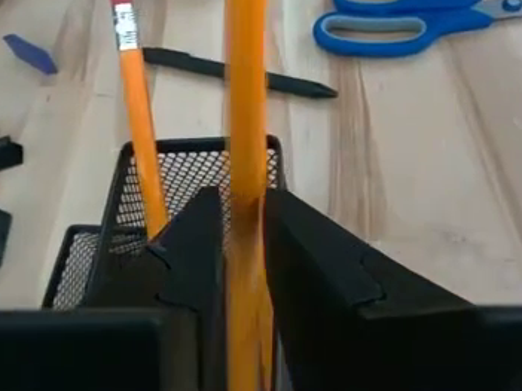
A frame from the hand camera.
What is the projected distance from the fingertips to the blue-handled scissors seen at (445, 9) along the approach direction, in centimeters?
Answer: 20.4 centimetres
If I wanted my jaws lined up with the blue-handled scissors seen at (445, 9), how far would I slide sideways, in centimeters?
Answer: 13.6 centimetres to the right
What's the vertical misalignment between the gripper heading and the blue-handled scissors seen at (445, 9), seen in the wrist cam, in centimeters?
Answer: 2.0 centimetres up
